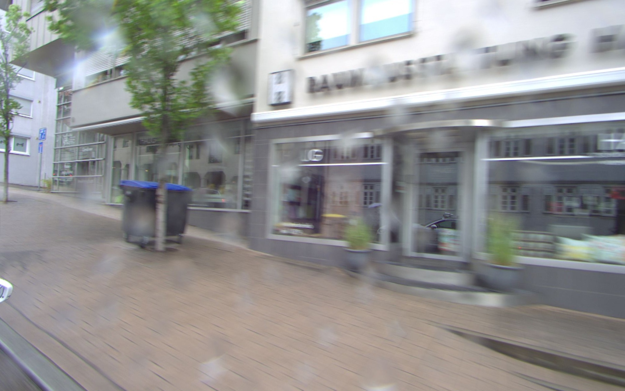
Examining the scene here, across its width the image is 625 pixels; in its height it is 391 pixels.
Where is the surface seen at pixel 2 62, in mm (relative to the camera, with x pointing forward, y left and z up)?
(11421, 11062, 4846)

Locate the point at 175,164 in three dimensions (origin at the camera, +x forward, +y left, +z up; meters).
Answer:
(15.38, 6.64, 1.85)

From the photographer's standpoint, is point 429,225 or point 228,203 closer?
point 429,225

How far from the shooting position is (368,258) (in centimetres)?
588

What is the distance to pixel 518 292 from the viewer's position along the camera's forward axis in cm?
486

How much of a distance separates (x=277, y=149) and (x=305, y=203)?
1.92 meters

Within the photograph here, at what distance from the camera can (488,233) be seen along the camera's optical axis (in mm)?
5374

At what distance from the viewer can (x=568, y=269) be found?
4749mm

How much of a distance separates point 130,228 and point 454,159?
30.5ft

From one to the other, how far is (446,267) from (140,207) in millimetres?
6037

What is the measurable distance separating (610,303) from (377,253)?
11.1ft

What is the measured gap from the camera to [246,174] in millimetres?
9460

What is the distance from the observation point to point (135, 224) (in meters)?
6.63

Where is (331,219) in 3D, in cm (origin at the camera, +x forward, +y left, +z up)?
(682, -38, -31)

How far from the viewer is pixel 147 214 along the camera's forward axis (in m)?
6.56

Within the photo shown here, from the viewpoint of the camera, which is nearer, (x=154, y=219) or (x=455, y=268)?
(x=455, y=268)

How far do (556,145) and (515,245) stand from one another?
4628mm

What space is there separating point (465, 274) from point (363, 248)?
215 centimetres

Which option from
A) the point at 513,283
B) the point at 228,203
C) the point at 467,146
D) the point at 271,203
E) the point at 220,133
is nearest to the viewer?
the point at 513,283

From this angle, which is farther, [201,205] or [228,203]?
[201,205]

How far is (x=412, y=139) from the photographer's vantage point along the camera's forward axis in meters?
6.20

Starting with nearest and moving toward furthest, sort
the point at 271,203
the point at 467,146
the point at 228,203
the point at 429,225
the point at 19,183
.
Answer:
the point at 467,146, the point at 271,203, the point at 429,225, the point at 228,203, the point at 19,183

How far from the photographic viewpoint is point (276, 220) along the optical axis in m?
7.52
